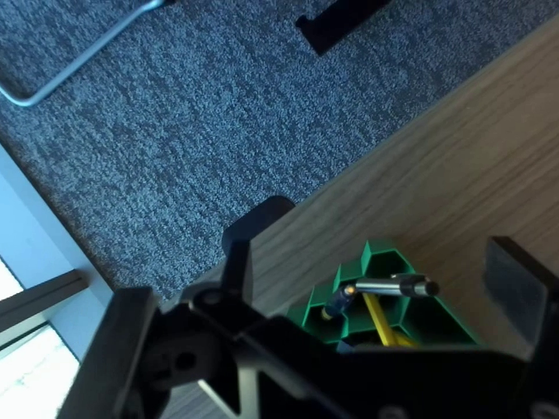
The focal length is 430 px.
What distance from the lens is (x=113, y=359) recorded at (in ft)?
0.301

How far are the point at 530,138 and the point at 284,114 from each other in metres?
0.783

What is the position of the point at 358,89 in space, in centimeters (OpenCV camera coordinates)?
(18.4, -27.8, 98.0)

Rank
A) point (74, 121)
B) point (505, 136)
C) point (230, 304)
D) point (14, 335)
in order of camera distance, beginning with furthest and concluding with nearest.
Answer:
point (74, 121) → point (14, 335) → point (505, 136) → point (230, 304)

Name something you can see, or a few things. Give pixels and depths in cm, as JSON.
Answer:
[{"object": "yellow pencil", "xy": [379, 319], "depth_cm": 23.3}, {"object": "dark blue pen", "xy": [337, 303], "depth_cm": 23.2}, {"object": "silver-and-black pen", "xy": [386, 285], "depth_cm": 21.0}, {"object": "holder", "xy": [353, 272], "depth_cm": 26.6}]

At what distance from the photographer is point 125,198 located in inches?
43.40

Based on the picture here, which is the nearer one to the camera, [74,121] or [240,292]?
[240,292]

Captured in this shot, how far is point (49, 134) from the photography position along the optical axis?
3.669 ft

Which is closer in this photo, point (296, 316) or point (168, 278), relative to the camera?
point (296, 316)

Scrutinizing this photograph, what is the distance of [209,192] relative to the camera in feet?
3.499

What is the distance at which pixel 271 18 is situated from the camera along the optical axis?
0.997 metres

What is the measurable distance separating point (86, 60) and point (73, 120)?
15.4cm

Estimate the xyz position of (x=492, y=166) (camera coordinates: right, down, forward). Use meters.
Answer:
(0.139, -0.028, 0.274)

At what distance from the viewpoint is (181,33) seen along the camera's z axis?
1.038 meters

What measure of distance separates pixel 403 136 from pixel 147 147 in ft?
2.967

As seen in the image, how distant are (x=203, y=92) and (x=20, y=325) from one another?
64.7 centimetres

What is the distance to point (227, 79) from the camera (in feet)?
3.380

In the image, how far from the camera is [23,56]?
1.108 meters
